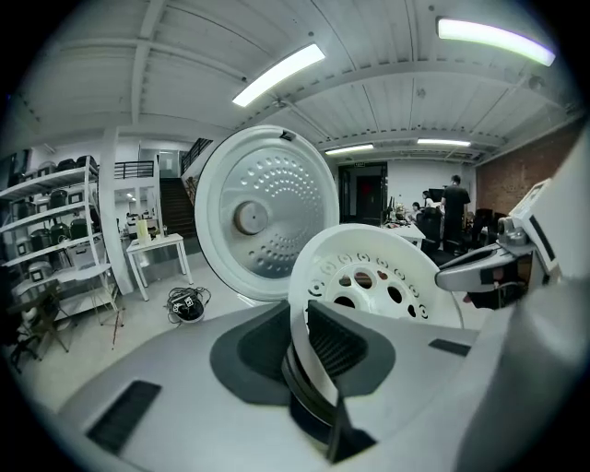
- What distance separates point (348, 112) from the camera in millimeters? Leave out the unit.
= 1992
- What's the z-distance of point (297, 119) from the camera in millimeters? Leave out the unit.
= 2294
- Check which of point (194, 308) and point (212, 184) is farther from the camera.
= point (194, 308)
